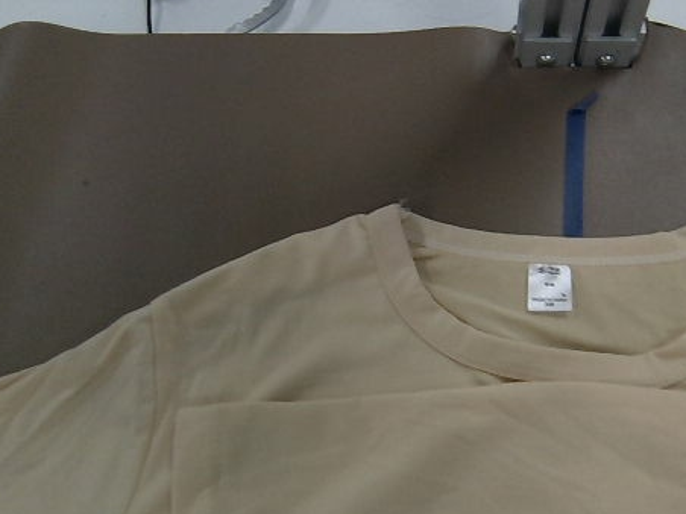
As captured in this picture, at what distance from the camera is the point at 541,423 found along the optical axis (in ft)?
1.025

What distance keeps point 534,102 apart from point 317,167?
12.8cm

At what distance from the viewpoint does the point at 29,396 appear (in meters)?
0.355

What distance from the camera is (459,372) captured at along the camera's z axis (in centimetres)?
33.1

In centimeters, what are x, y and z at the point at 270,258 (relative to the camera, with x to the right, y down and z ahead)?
(-3.7, 0.1, 36.6)

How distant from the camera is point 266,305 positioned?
36.0cm

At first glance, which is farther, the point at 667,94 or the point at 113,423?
the point at 667,94

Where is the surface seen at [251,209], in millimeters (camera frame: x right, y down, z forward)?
(-51, -26, 391)

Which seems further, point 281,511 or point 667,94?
point 667,94

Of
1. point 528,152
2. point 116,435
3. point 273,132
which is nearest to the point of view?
point 116,435

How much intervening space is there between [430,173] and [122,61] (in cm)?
21.8

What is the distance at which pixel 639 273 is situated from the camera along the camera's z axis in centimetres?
33.9

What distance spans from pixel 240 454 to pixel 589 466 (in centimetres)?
15.7

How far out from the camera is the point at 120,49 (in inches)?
18.14

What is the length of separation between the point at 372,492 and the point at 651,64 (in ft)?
0.921

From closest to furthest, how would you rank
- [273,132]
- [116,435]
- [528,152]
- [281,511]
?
[281,511]
[116,435]
[528,152]
[273,132]

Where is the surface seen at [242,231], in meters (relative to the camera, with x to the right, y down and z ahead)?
(-0.055, -0.014, 0.386)

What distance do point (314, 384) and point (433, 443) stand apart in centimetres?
6.3

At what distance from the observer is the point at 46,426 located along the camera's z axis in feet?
1.144

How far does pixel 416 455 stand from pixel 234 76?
255 millimetres

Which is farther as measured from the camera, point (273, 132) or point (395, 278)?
point (273, 132)

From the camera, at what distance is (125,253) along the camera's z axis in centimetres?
39.0

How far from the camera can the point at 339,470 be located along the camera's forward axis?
317 millimetres
